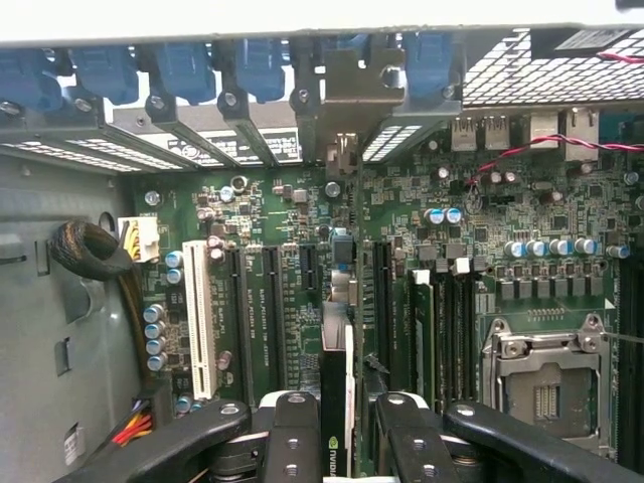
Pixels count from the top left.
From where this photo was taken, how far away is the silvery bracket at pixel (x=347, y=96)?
Around 10.5 cm
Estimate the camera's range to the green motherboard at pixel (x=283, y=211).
Around 22.2 cm
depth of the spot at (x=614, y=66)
Around 13.9 cm
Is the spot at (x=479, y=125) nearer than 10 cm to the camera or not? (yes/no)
No
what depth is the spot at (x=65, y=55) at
Around 10.3 cm
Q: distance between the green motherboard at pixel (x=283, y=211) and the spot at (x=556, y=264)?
Around 16.0 cm
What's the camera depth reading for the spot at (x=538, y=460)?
Around 8.0 cm
